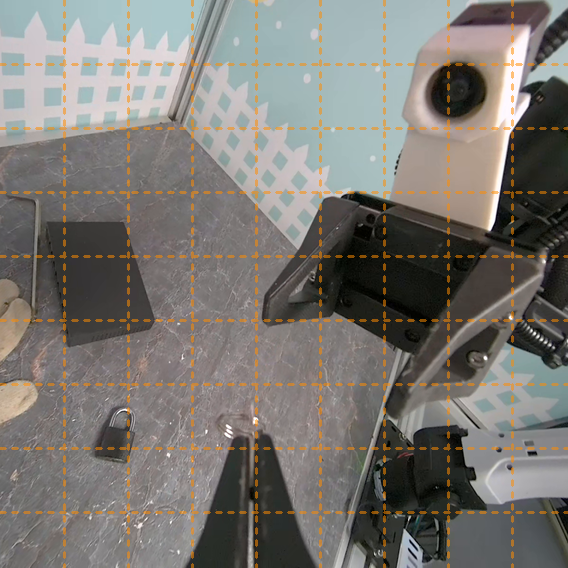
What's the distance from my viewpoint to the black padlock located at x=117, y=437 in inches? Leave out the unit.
13.4
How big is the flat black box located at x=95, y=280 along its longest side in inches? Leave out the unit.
6.4
